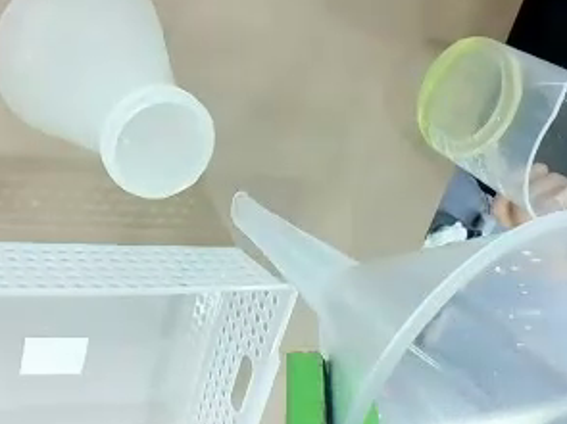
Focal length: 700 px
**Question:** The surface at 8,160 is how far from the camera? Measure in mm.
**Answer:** 415

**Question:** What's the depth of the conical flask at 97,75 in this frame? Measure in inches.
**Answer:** 11.3

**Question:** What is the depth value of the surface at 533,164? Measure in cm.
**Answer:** 43.2

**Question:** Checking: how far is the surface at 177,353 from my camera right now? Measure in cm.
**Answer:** 55.7

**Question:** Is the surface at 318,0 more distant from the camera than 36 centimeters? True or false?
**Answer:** true

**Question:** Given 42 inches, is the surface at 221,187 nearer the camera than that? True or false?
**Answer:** true

